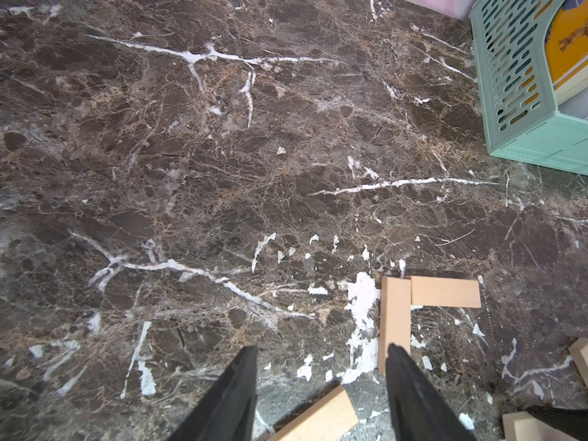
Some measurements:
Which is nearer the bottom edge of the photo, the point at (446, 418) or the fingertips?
the point at (446, 418)

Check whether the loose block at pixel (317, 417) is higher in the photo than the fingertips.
no

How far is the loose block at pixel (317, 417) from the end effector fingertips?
roughly 165 mm

